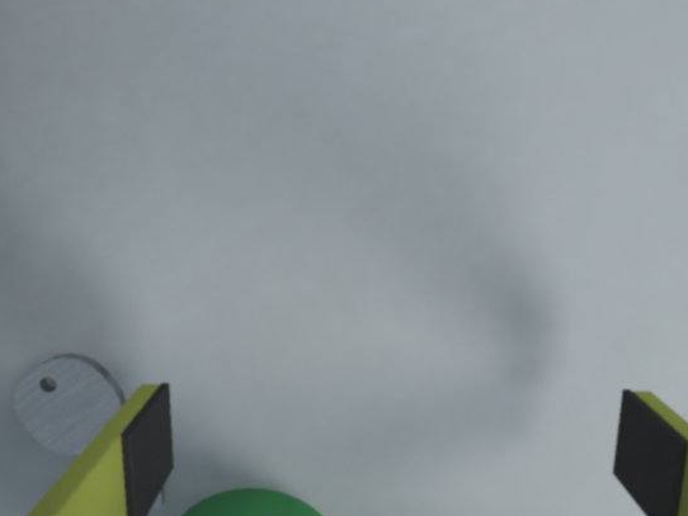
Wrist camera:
Prompt: So which is further, the spot at pixel (436, 71) or the spot at pixel (448, 492)?
Response: the spot at pixel (448, 492)

Prompt: How far off is the key at (69, 403) from whoever took this picture? No need to be exact.
Response: 13 cm

Prompt: What distance is the spot at pixel (99, 334) from the camera at? No need to be exact.
Response: 13 cm

Prompt: In this picture, how far from the camera is the spot at pixel (52, 287)? No need to be exact.
Response: 13 cm

Prompt: What's the spatial distance between the key at (69, 403) and the spot at pixel (552, 42)? No need to be exact.
Response: 14 cm

Prompt: What depth would a depth sensor at the camera report for the spot at pixel (552, 42)? No need to be exact.
Response: 12 cm

Prompt: Camera distance of the spot at pixel (187, 370)? No need to be exact.
Response: 14 cm

